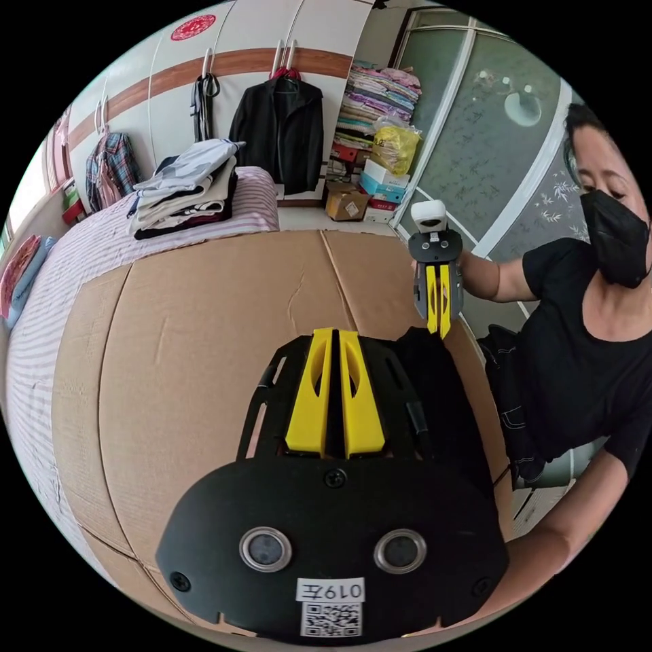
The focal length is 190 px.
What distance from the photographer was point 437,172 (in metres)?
1.195

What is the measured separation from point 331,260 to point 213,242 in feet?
1.009

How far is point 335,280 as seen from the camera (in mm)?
400

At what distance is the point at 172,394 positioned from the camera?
0.238 m

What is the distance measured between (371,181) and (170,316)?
2.105 m

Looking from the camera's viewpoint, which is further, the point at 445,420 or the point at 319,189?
the point at 319,189

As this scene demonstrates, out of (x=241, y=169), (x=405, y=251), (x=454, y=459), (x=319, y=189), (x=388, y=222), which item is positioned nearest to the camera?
(x=454, y=459)

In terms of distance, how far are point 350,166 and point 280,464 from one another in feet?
8.080

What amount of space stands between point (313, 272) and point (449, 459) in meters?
0.442

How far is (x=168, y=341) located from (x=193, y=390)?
11.3 cm

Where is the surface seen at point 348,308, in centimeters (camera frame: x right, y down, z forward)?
(3.8, -4.1, 37.0)

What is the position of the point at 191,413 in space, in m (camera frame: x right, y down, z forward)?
(-0.211, 0.129, 0.232)

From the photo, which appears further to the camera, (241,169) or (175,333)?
(241,169)

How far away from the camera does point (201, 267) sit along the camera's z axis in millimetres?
365

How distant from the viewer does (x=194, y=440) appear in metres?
0.214

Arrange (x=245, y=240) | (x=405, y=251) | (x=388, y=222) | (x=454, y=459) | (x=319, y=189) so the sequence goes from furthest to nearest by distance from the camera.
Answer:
(x=388, y=222)
(x=319, y=189)
(x=405, y=251)
(x=245, y=240)
(x=454, y=459)

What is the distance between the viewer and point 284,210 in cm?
171.3

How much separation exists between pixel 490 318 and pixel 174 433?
5.896 ft

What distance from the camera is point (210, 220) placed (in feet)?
1.511

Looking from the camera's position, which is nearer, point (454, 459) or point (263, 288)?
point (454, 459)

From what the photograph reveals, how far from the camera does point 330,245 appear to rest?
0.458 metres

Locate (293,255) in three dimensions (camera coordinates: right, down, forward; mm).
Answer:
(-81, -170, 418)

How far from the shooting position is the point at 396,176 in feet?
4.612
